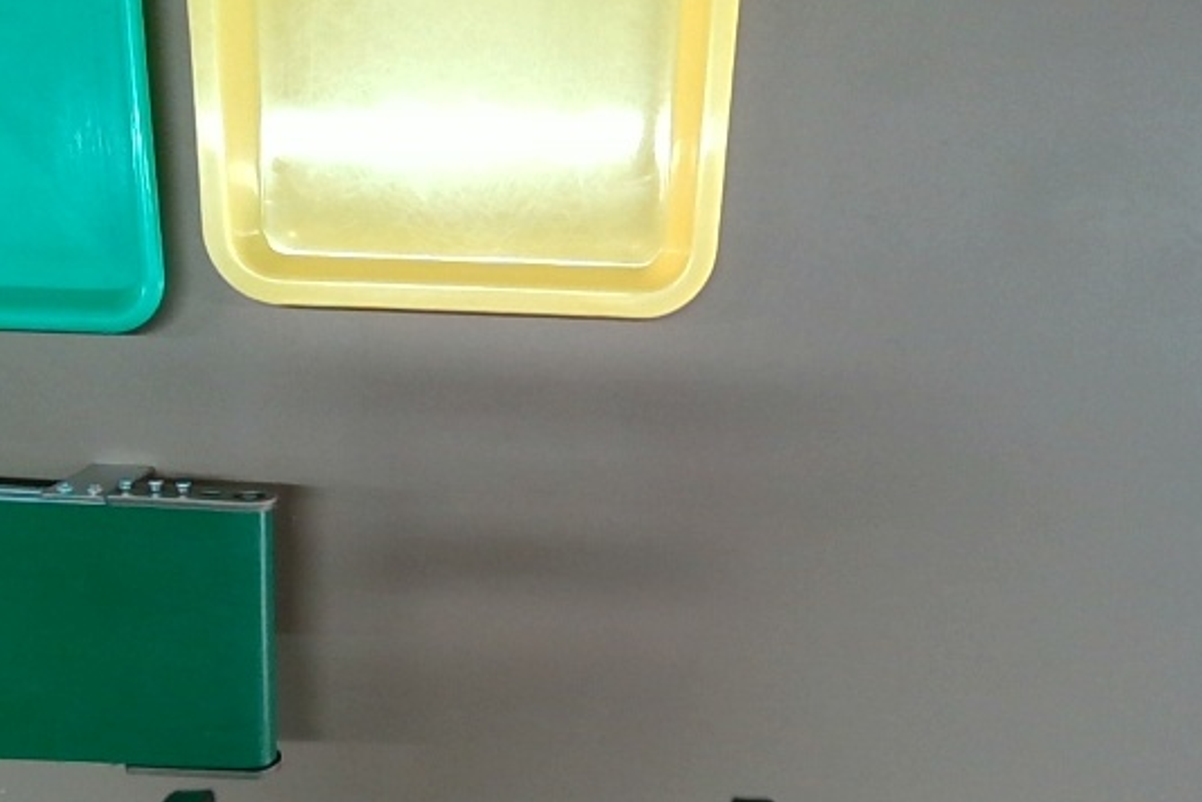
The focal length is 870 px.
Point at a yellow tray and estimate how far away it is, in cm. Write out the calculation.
Location: (435, 131)
Edge pixels: (199, 137), (725, 137)
Apparent span = 725 − 199 = 526 px
True span ≈ 26.5 cm
Depth = focal length × true span / apparent span = 870 × 26.5 / 526 = 43.8 cm
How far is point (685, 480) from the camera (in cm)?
51.6
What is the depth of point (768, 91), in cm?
45.8
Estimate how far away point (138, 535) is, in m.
0.441
